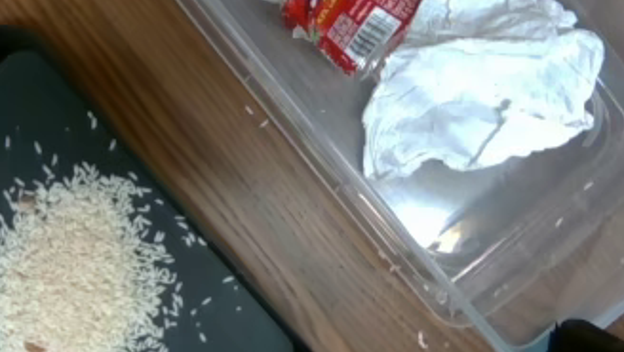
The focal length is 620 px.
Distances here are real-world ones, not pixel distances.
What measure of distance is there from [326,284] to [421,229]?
0.067 metres

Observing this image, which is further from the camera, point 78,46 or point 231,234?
point 231,234

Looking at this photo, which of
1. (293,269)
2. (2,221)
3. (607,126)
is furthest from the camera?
(607,126)

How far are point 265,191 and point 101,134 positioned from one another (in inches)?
4.00

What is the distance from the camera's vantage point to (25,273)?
345 millimetres

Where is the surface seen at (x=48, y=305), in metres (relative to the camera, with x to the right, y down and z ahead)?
(-0.152, 0.075, 0.349)

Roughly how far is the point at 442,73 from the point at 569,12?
0.085 metres

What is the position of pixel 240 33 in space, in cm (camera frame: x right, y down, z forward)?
(-3.1, -6.2, 26.5)

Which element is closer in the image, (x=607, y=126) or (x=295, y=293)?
(x=295, y=293)

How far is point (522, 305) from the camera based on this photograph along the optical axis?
1.350ft

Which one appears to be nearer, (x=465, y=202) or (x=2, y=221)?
(x=2, y=221)

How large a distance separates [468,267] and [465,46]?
0.454ft

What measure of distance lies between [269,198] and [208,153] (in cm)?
4.6

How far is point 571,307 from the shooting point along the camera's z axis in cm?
33.3

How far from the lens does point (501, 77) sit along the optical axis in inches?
14.57

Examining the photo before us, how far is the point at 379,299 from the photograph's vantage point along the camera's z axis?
0.392 meters

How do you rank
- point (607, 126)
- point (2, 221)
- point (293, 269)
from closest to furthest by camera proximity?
point (2, 221) < point (293, 269) < point (607, 126)

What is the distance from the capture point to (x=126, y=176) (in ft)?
1.152

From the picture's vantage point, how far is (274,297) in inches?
14.94

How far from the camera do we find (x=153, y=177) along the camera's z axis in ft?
1.161

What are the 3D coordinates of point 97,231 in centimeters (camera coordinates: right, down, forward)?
(-12.4, 3.2, 35.0)

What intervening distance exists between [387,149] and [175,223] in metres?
0.131

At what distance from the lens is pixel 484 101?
37.4cm
